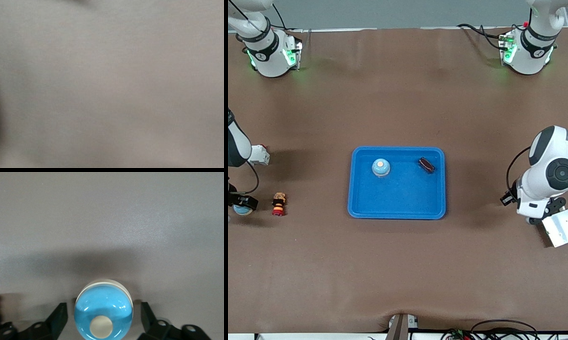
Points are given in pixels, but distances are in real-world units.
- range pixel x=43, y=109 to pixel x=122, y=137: 5 centimetres.
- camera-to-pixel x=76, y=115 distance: 21 centimetres.
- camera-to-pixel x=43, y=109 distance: 21 centimetres.
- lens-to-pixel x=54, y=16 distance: 20 centimetres.
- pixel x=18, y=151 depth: 22 centimetres.
